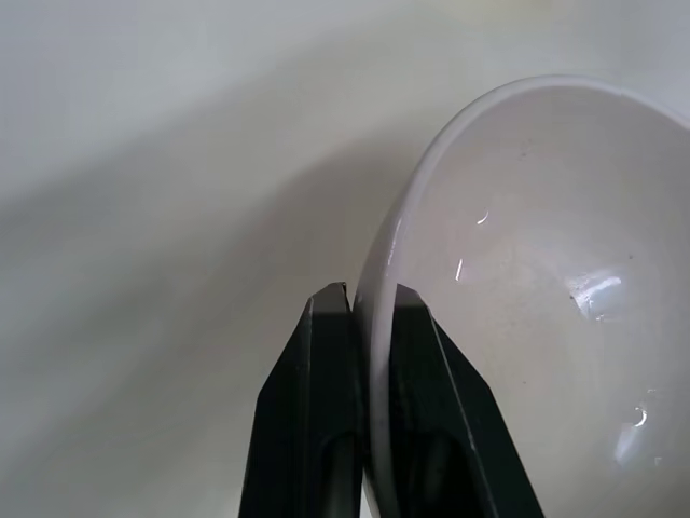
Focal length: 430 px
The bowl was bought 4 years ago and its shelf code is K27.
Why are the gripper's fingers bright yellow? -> They aren't yellow; the gripper's fingers are black or very dark.
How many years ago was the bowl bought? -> 4 years ago
Please report the distance between the lens and the bowl at (539, 280). In centimeters, please. Answer in JSON. -> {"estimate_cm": 14.4}
Tell me whether pixel (528, 90) is closer to the camera than pixel (498, 444). Answer in JSON. -> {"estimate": false}
What's the 3D distance the bowl at (539, 280) to pixel (528, 90)? In centimeters, please. Answer in JSON. -> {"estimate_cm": 7.6}
Which one is less deep in the scene, pixel (388, 370) or pixel (193, 223)? Answer in JSON. -> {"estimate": "pixel (388, 370)"}
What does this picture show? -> A close view of a pale, glossy bowl with its rim between two dark gripper fingers, above a plain whitish surface with soft shadows.
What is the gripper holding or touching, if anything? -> It has the rim of a pale bowl between its fingers.
